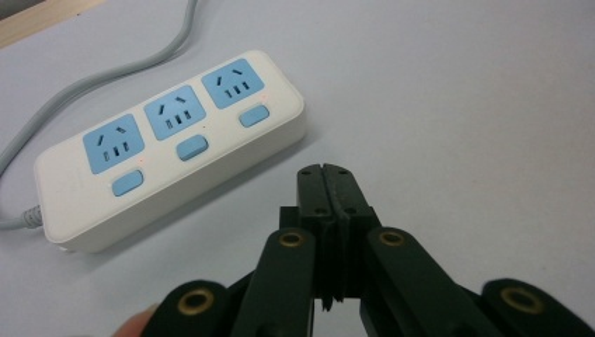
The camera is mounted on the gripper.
Operator: Could you tell me whether the power strip seen at (169,148) would fit into a gap 11cm wide? Reply YES or NO.
Robot: YES.
Operator: How long is the power strip seen at (169,148) physically?
Robot: 16.7cm.
